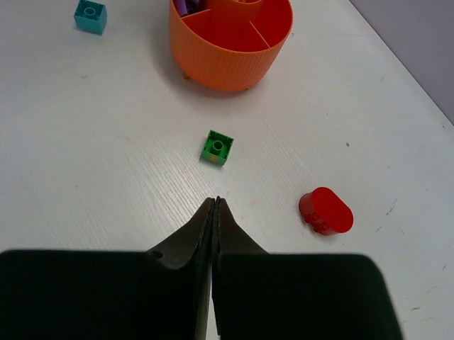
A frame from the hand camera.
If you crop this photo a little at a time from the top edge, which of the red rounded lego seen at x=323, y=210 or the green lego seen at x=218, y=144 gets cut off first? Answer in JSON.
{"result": "the green lego"}
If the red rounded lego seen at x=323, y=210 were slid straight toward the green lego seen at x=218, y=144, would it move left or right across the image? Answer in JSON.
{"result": "left"}
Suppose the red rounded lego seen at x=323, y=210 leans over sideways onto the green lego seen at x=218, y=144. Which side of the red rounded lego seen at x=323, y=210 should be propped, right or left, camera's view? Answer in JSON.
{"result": "left"}
